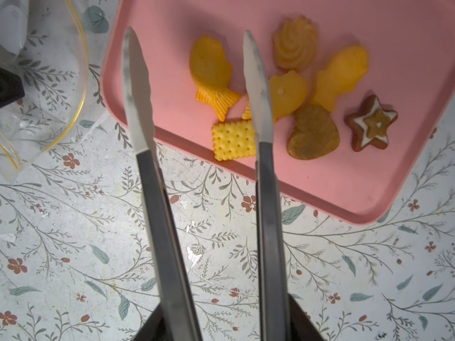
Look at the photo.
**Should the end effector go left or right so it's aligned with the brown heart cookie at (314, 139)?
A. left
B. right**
B

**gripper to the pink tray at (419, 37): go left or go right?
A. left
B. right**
B

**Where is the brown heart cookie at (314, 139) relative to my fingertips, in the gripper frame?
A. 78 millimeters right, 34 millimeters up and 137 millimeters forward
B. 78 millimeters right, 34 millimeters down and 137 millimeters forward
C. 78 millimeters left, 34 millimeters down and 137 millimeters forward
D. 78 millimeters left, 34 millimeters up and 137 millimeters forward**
A

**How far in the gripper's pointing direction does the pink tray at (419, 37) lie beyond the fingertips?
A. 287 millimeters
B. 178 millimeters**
B

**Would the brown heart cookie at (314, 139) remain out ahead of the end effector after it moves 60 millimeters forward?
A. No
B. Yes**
B

